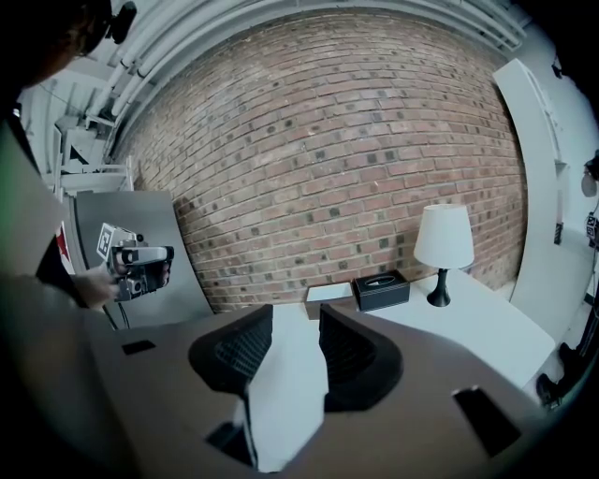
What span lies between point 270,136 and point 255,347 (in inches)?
27.57

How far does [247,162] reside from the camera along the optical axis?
0.580 meters

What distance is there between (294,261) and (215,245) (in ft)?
1.462

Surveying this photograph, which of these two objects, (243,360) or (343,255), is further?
(343,255)

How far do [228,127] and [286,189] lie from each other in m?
0.452

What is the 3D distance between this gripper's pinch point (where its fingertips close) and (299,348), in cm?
47.2

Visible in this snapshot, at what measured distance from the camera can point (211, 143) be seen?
0.582 m

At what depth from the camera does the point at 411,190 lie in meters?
0.494

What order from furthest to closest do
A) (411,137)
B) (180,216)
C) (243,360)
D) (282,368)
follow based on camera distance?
(180,216), (411,137), (282,368), (243,360)

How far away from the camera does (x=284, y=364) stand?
374 millimetres

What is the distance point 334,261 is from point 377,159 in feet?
1.564

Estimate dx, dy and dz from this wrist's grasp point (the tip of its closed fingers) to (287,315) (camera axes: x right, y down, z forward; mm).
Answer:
(-46, 322, 514)

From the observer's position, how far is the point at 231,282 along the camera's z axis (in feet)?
2.452

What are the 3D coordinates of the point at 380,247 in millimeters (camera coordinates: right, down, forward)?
(360, 45, 571)

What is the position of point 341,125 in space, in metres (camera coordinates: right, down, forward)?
(0.175, -0.464, 0.482)

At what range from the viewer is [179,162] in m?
0.636

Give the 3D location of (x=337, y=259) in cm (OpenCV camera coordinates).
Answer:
(17.3, 10.1, 61.6)

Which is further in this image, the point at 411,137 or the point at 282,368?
the point at 411,137

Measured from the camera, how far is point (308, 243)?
0.621 m

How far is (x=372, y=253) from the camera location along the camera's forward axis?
0.582m

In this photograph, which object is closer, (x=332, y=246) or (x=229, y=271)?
(x=332, y=246)

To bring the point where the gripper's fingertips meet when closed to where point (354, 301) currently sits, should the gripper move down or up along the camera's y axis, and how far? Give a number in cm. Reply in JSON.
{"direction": "down", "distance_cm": 19.6}

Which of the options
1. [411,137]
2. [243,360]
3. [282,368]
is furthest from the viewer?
[411,137]

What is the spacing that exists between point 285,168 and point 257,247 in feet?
1.261

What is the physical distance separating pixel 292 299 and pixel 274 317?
5.09 inches

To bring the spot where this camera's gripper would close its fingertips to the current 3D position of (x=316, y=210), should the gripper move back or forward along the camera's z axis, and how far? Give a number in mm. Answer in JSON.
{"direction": "forward", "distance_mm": 476}

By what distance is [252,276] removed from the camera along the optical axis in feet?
2.334
